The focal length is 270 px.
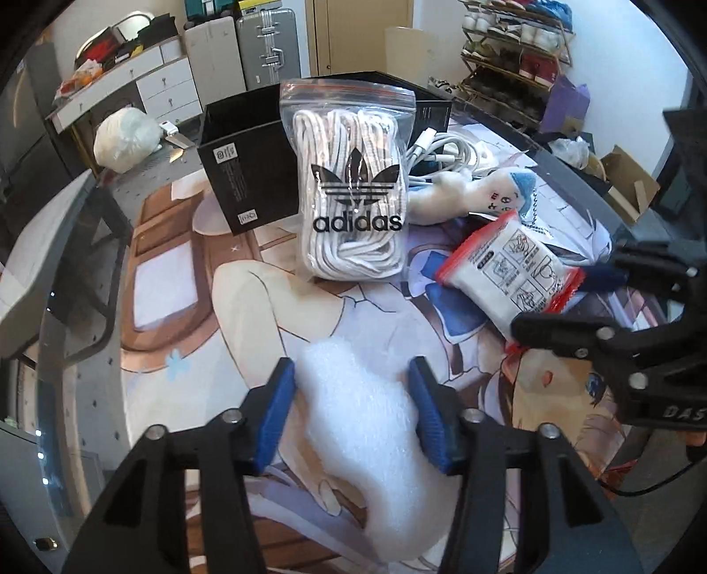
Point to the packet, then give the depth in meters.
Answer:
[508,274], 0.121 meters

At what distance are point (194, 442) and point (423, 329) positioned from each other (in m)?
0.116

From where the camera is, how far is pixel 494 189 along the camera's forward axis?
0.438 feet

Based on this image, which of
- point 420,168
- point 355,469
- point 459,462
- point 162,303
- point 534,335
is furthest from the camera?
point 420,168

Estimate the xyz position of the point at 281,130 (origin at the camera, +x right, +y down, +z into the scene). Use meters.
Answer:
(-0.039, -0.092, 0.129)

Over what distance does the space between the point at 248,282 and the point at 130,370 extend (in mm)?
98

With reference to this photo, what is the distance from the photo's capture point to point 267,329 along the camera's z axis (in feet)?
0.454

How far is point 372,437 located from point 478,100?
75.67 inches

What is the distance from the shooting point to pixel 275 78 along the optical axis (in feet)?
3.898

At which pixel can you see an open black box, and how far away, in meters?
[252,177], 0.146 meters

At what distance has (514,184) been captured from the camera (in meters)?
0.125

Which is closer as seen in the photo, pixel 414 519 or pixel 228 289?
pixel 414 519

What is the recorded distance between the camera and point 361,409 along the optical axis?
0.095m

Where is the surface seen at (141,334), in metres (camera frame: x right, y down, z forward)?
(-0.135, 0.026, 0.135)

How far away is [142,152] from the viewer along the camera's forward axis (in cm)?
27.4

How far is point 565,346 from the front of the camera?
3.38 inches

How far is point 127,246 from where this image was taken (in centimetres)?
18.2

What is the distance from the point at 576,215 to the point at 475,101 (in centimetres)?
169.7

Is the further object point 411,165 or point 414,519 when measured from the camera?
point 411,165
